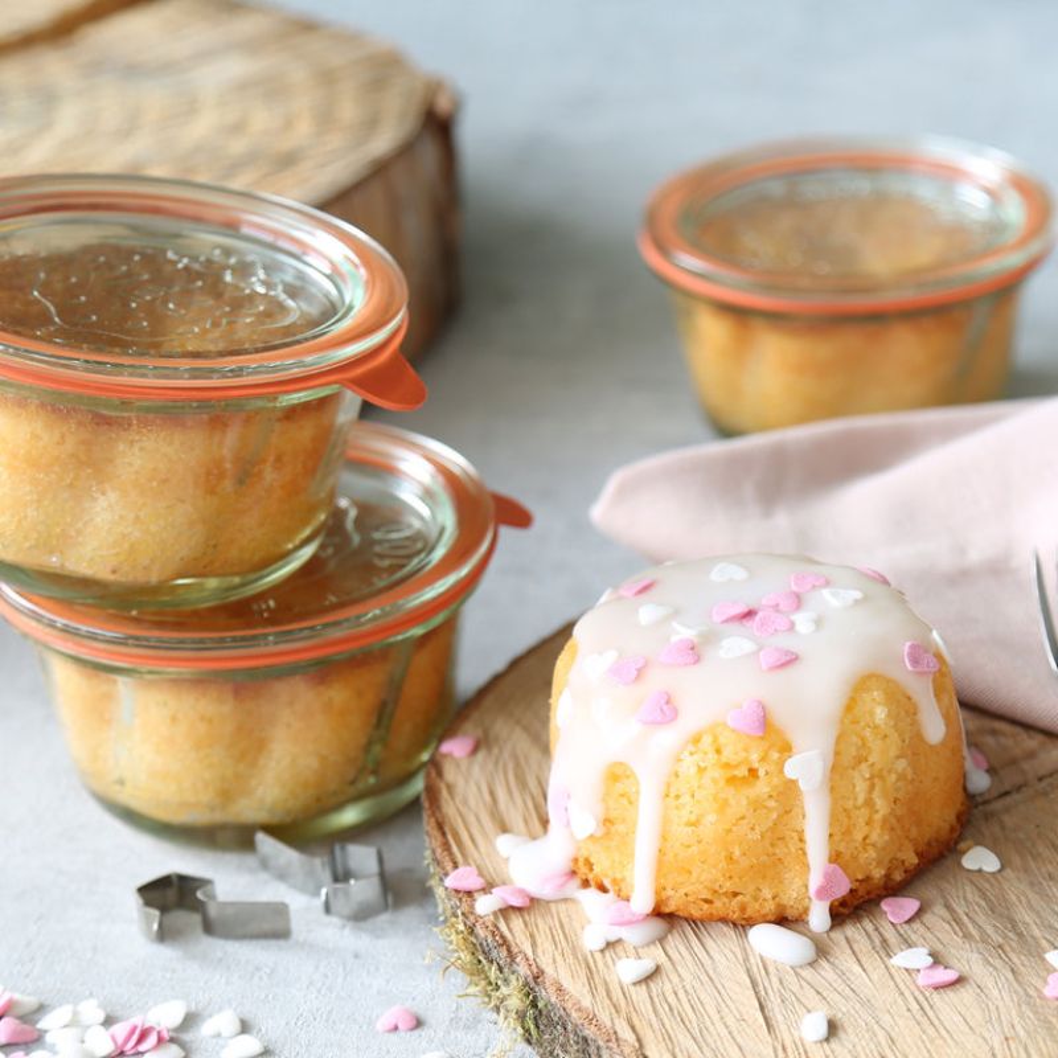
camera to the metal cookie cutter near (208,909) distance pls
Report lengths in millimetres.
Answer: 549 mm
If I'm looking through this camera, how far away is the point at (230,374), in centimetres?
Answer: 51.2 cm
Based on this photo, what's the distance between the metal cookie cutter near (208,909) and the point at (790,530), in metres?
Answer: 0.169 m
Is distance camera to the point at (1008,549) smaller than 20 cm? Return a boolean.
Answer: false
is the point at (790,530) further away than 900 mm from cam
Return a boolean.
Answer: false
